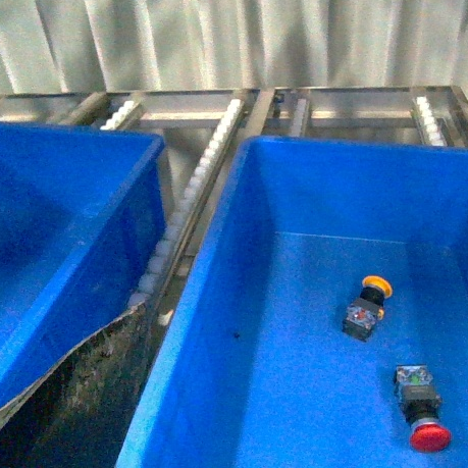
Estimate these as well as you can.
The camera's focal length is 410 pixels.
Is the red button left or right of the robot hand?
Right
Along the tool's up/down axis, how far is the red button from the gripper's pointing line?
Down by 29.1cm
Advance the TCP 30cm along its approach direction: would it remain short of the red button? Reply YES or NO.
NO
